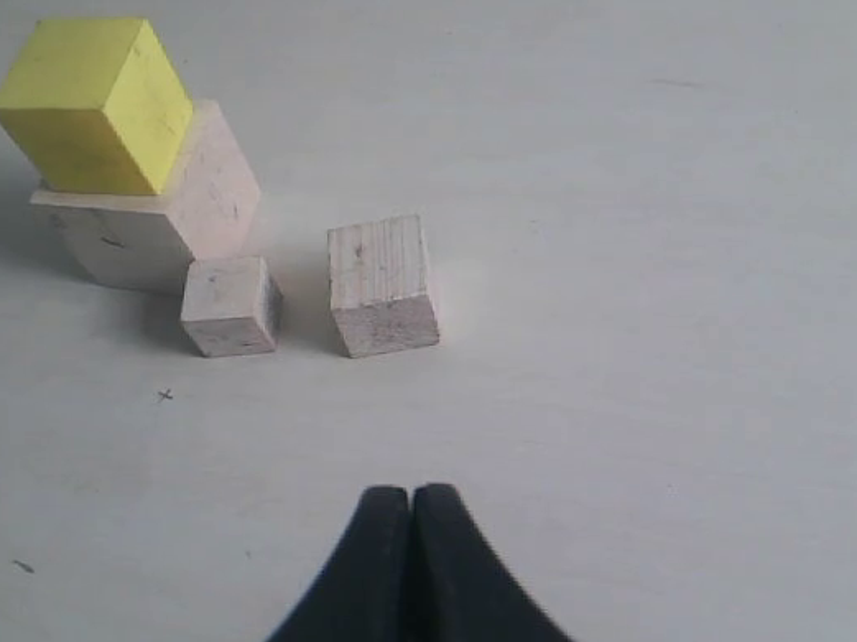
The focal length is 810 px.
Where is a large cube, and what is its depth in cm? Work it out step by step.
Position in the image: (134, 241)
Edge pixels: (77, 259), (247, 165)
Size in the image = sqrt((247 - 77)^2 + (259 - 165)^2) = 194 px
Physical size ≈ 11.0 cm
Depth = focal length * physical size / size in the image = 810 * 11.0 / 194 = 45.9 cm
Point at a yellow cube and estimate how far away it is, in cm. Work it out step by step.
Position in the image: (94, 104)
Edge pixels: (91, 18), (91, 191)
Size in the image = 191 - 18 = 173 px
Physical size ≈ 8.2 cm
Depth = focal length * physical size / size in the image = 810 * 8.2 / 173 = 38.4 cm
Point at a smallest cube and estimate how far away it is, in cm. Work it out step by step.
Position in the image: (232, 298)
Edge pixels: (182, 310), (281, 303)
Size in the image = sqrt((281 - 182)^2 + (310 - 303)^2) = 99 px
Physical size ≈ 5.3 cm
Depth = focal length * physical size / size in the image = 810 * 5.3 / 99 = 43.4 cm
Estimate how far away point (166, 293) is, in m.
0.478
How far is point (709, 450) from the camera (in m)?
0.370
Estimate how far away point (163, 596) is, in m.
0.384
